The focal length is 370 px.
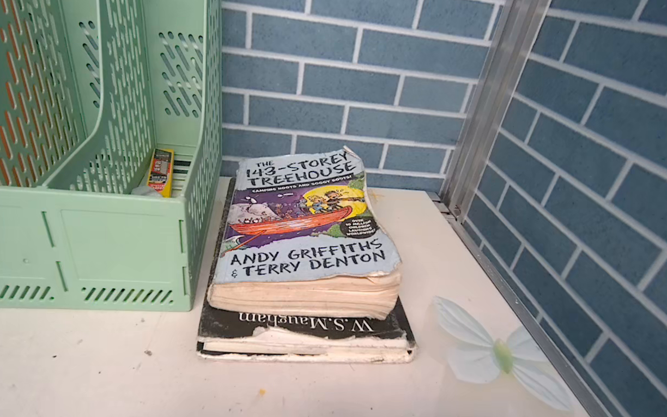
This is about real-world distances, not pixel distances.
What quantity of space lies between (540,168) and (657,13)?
0.505 ft

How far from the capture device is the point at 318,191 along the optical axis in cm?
35.0

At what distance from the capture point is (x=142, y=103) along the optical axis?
1.275 feet

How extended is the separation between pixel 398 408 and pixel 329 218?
0.143 metres

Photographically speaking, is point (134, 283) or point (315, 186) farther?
point (315, 186)

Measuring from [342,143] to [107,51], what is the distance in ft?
0.914

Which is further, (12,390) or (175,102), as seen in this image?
(175,102)

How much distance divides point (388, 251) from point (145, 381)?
18.3cm

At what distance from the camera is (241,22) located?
0.413 meters

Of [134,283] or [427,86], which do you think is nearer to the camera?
[134,283]

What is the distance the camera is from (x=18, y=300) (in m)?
0.245

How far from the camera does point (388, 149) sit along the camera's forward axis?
19.59 inches

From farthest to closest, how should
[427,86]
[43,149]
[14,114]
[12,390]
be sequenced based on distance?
[427,86] > [43,149] > [14,114] > [12,390]

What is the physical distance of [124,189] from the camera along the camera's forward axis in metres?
0.349

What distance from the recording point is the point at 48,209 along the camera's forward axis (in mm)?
222

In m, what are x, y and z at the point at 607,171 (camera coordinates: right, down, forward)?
(0.247, -0.030, 0.358)

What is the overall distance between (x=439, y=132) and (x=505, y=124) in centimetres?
8.0

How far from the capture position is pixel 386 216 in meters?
0.445

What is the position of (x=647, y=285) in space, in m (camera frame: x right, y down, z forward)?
(0.251, 0.059, 0.313)

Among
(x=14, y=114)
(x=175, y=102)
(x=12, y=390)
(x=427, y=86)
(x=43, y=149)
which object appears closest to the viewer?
(x=12, y=390)

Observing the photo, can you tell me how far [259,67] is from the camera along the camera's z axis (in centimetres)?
43.7

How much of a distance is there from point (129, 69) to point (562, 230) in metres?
0.455

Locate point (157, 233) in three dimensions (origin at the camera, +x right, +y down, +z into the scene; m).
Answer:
(-0.118, 0.016, 0.237)
